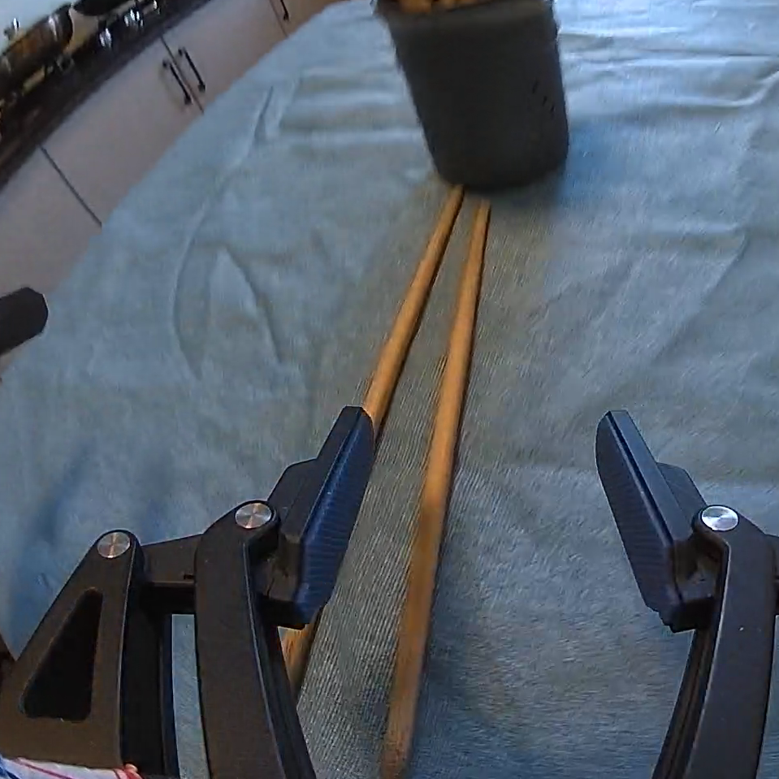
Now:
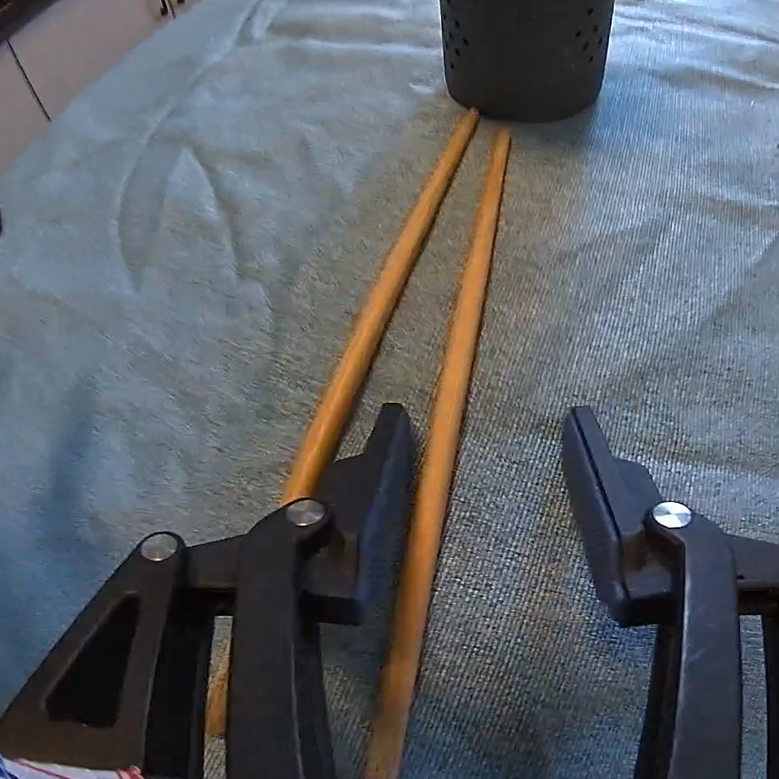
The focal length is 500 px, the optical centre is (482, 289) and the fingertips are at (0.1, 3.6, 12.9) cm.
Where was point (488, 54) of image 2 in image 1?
[459, 140]
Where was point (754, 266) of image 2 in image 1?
[710, 292]
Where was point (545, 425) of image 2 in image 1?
[522, 455]
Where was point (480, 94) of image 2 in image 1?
[460, 173]
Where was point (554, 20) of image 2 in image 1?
[506, 101]
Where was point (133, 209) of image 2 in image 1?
[184, 309]
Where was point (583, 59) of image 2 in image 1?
[541, 127]
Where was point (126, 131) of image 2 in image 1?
[168, 238]
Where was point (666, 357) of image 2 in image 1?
[623, 388]
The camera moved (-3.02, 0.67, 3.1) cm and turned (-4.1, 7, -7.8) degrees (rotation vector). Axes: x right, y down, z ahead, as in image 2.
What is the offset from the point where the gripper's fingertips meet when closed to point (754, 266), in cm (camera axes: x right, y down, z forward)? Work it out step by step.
Match in image 1: (710, 292)
Lens distortion: too large to triangulate
Depth ≈ 15.8 cm
Right of the camera ≈ 9.6 cm
Down from the camera ≈ -0.8 cm
Offset = (right, down, depth) - fingertips = (9.6, -0.8, 15.8) - (0.1, 3.6, 12.9) = (9.5, -4.4, 2.9) cm
Between the fingers? no
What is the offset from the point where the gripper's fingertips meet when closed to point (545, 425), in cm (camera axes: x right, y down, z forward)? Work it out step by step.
Match in image 1: (522, 455)
Lens distortion: small
Corrected for the turn = (522, 455) rotated by (4.1, -7, 7.8) degrees = (441, 416)
Shift in x = 441 - 545 = -104 px
Pixels from centre = 441 - 482 = -41 px
Depth = (focal length × move right - pixels from centre × move ahead) / shift = (500 × (-3.02) - (-41) × 3.1) / (-104) = (-1510 - (-127.1)) / (-104) = -1382.9 / (-104) = 13.3 cm
Right of the camera = (x - centre x) × depth / focal length = (545 - 482) × 13.3 / 500 = 1.7 cm
Down from the camera = (y - centre y) × depth / focal length = (425 - 289) × 13.3 / 500 = 3.6 cm
Offset = (right, down, depth) - fingertips = (1.7, 3.6, 13.3) - (0.1, 3.6, 12.9) = (1.6, 0.0, 0.4) cm
Between the fingers? yes
